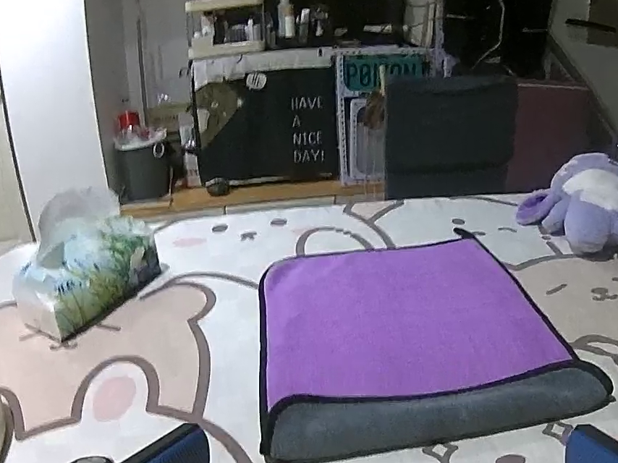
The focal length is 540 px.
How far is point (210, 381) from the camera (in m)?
0.49
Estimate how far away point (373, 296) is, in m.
0.60
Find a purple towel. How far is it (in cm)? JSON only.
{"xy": [434, 325], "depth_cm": 56.2}
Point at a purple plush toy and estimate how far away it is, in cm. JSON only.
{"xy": [595, 201], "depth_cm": 71.2}
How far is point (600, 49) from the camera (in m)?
2.21
